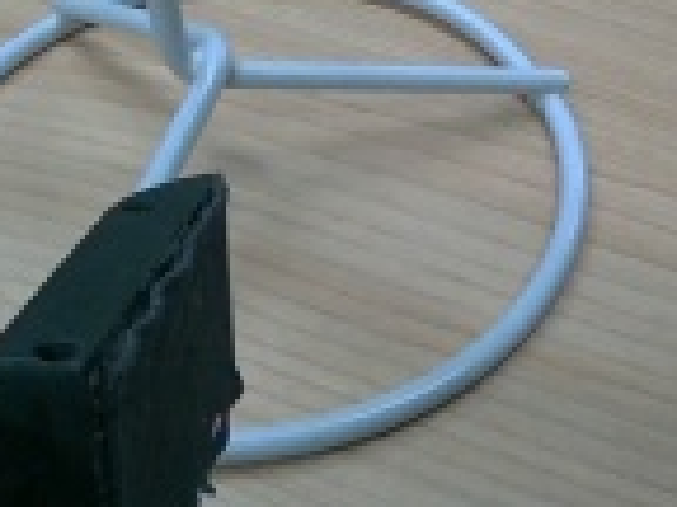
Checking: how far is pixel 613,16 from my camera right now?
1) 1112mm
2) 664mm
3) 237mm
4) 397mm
3)
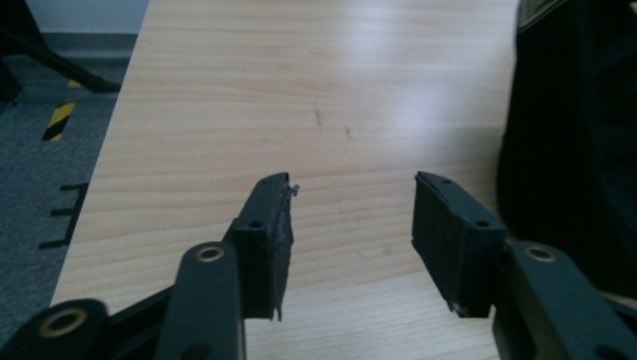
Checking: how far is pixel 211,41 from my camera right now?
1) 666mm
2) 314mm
2)
